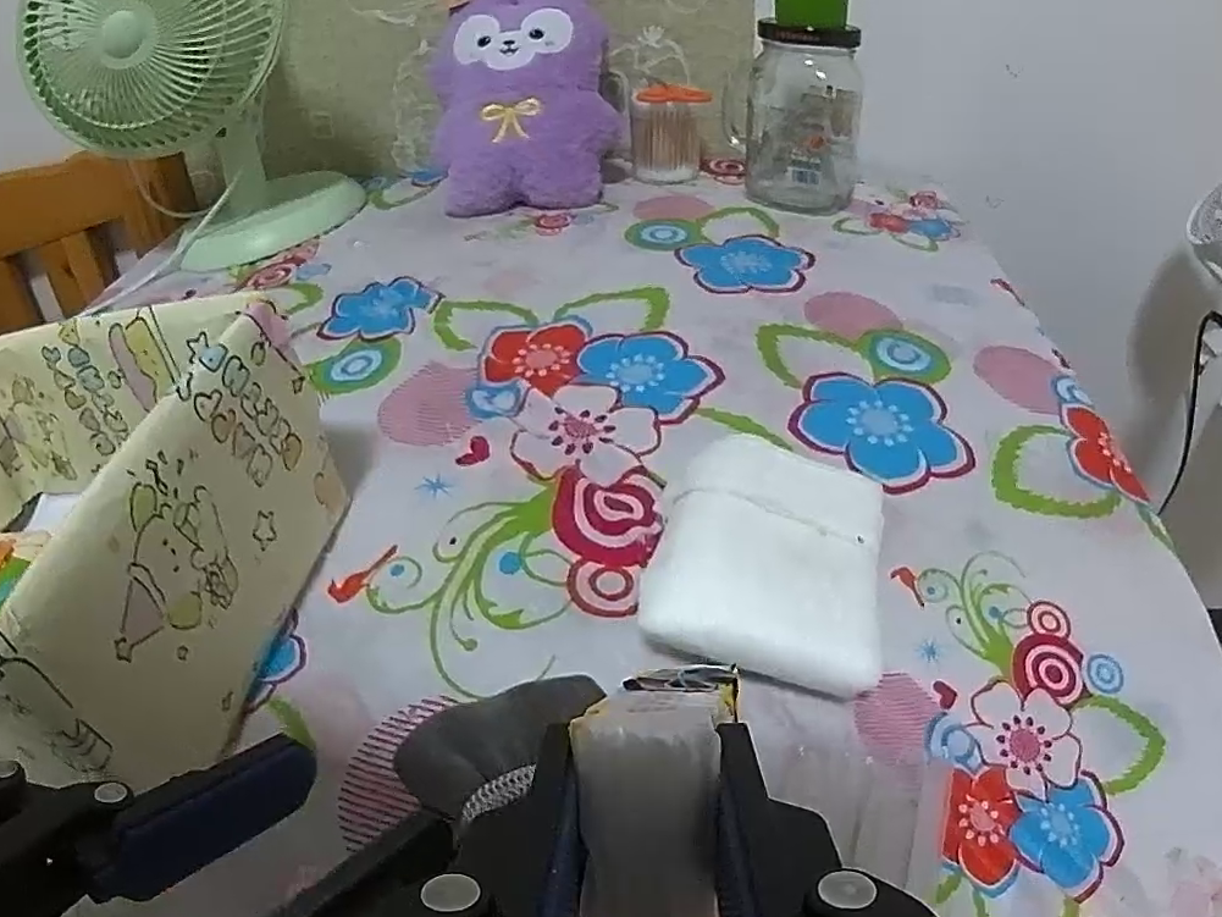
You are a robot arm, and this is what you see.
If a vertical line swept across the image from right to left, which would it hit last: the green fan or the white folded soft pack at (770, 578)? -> the green fan
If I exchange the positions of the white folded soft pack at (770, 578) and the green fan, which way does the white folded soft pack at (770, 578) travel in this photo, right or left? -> left
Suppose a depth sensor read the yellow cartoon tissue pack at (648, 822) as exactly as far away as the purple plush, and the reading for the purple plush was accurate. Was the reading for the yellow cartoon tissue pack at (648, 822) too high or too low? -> too high
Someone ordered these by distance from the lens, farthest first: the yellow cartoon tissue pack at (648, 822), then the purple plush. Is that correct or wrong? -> wrong
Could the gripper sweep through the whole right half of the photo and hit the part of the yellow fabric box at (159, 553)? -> no
